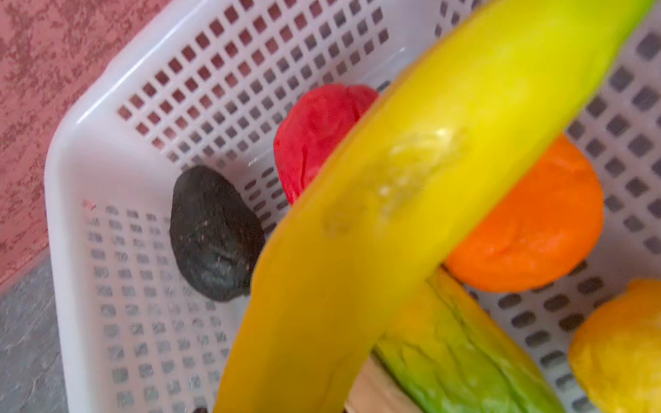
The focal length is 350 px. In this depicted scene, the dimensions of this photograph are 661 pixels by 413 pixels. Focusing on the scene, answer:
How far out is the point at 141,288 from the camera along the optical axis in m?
0.175

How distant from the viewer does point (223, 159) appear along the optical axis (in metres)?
0.248

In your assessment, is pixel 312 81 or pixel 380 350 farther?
pixel 312 81

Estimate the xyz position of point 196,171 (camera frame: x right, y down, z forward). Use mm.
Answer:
(-90, -22, 221)

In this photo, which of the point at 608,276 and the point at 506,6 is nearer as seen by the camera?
the point at 506,6

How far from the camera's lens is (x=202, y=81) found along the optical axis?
20.8 centimetres

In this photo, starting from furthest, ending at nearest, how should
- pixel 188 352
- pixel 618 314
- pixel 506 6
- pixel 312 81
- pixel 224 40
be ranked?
pixel 312 81, pixel 224 40, pixel 188 352, pixel 618 314, pixel 506 6

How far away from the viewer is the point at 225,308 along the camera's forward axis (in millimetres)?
219

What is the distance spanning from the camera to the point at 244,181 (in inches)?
10.15

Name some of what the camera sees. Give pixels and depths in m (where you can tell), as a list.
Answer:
- banana (390, 208)
- basket (64, 262): 0.152 m

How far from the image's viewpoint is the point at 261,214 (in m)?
0.246

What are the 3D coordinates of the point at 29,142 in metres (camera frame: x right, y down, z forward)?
(-0.242, -0.050, 0.243)

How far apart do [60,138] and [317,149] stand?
152 mm

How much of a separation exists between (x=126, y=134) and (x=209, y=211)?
73 millimetres

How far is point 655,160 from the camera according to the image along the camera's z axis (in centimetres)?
15.8

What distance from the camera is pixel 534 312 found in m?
0.190

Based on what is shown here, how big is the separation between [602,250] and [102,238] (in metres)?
0.252
